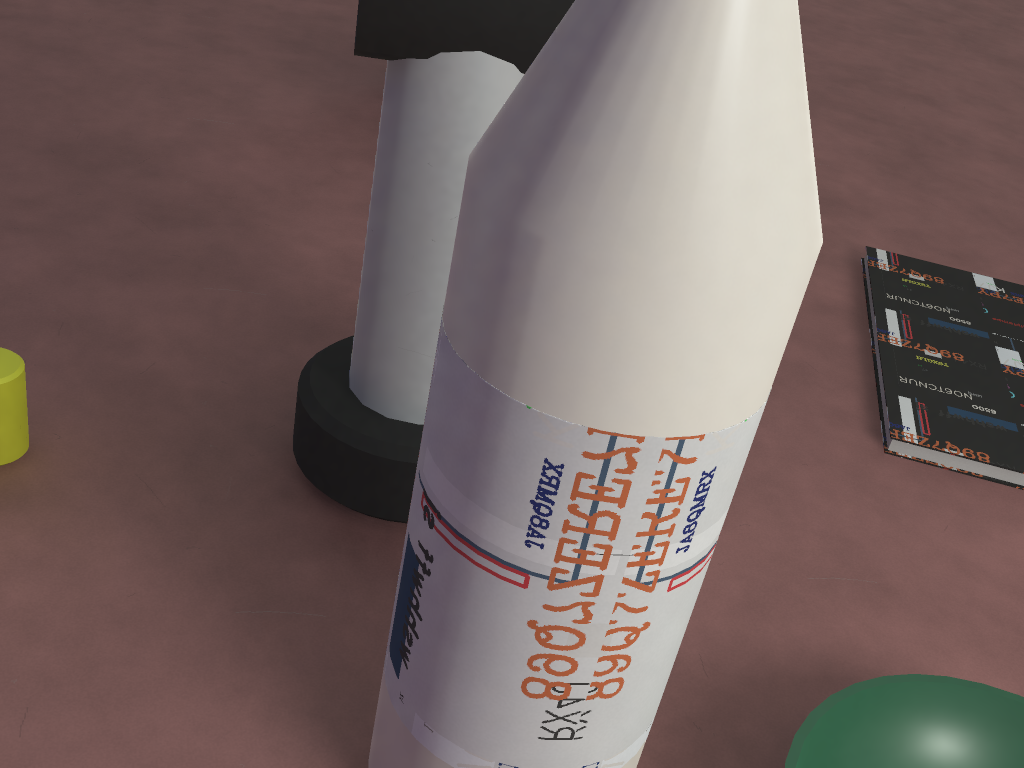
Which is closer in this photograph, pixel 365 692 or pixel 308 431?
pixel 365 692

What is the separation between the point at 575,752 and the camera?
0.930 feet

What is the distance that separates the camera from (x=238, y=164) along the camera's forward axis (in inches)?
26.36

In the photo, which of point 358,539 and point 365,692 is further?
point 358,539

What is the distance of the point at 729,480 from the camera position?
25.4cm

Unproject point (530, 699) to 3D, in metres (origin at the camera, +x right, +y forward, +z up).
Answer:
(0.004, 0.271, -0.074)

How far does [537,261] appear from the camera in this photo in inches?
8.60

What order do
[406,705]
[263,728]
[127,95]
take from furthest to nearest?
[127,95]
[263,728]
[406,705]

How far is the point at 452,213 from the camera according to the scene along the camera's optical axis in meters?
0.38

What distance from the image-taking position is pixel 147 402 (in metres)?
0.46

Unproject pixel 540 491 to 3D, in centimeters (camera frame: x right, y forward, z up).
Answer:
(0.6, 24.1, -2.2)

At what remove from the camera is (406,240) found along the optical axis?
385 millimetres

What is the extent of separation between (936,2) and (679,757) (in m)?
1.34

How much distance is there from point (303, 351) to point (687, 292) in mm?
326

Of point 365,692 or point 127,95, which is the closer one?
point 365,692

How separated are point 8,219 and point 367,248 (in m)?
0.26

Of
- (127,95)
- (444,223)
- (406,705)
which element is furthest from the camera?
(127,95)

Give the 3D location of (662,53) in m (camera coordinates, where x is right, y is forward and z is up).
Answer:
(0.027, 0.206, 0.059)

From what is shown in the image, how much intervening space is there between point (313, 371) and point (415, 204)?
9.3cm

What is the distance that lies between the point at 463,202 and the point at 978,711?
242 millimetres

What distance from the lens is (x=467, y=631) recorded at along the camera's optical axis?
0.27m

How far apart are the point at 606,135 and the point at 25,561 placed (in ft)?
0.87

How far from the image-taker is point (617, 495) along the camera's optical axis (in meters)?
0.24
